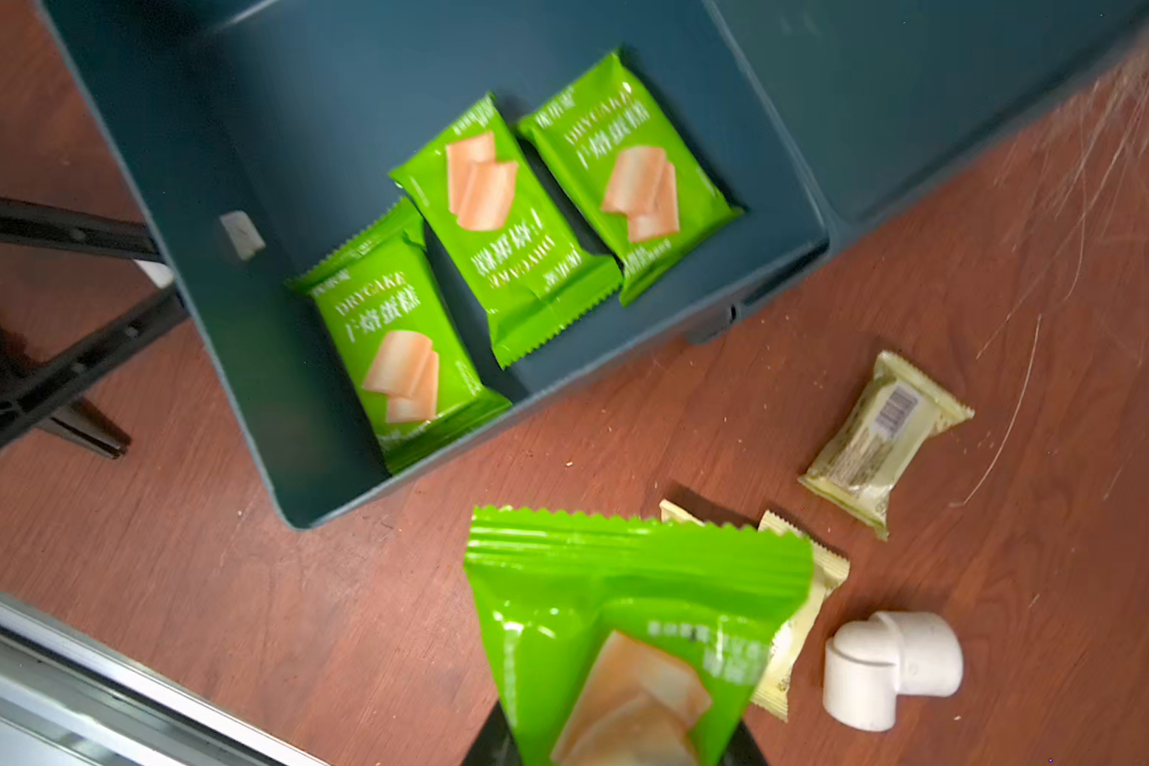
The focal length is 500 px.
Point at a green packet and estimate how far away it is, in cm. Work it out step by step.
Location: (602, 134)
Edges: (557, 95), (682, 257)
Apparent size = √((682 − 557)² + (257 − 95)²) = 205 px
Real size ≈ 7.1 cm
Depth = focal length × real size / apparent size = 500 × 7.1 / 205 = 17.3 cm
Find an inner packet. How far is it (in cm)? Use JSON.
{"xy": [537, 282], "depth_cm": 18.1}
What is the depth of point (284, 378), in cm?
16.1
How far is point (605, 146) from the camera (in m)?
0.181
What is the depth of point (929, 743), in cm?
28.2
